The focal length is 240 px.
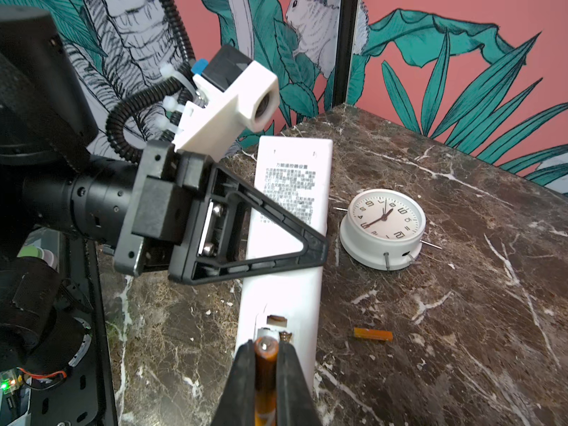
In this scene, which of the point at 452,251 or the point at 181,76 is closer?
the point at 181,76

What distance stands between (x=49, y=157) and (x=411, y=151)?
0.591 m

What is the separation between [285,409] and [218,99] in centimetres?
15.3

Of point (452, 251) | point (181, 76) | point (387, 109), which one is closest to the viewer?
point (181, 76)

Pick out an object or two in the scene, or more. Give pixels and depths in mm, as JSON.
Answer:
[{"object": "orange battery", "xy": [265, 363], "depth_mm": 84}, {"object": "remote control", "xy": [290, 185], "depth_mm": 153}]

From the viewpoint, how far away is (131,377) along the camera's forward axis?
269 mm

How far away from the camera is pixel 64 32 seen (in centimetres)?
35.2

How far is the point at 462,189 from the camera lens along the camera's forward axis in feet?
1.512

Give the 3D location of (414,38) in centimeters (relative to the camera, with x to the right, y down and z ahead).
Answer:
(27.7, -35.3, 55.7)

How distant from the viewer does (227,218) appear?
0.137 meters

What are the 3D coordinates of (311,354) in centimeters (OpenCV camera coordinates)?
(1.5, 7.6, 13.8)

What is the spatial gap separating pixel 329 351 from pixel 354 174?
0.327 metres

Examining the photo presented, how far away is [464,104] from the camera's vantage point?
1.747 feet

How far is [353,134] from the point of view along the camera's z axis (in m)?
0.609

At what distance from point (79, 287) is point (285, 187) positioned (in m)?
0.397

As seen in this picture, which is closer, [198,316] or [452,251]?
[198,316]

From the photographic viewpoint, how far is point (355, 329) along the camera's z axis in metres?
0.293

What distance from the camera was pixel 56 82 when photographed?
0.113 m
